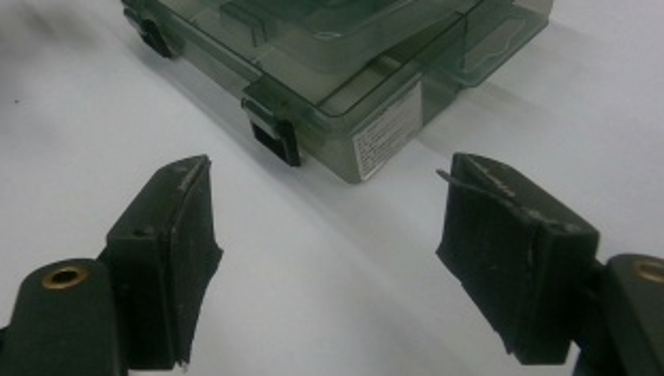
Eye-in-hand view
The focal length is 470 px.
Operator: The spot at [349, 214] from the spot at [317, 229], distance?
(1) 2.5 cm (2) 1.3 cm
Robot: (2)
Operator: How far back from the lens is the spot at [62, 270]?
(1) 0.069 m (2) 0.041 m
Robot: (1)
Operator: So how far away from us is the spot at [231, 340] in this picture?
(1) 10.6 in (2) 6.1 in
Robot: (2)
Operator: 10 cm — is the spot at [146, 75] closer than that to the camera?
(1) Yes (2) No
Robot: (2)
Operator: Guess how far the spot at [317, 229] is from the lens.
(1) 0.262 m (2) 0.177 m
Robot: (2)
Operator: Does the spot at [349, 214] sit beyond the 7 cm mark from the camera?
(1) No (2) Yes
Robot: (2)
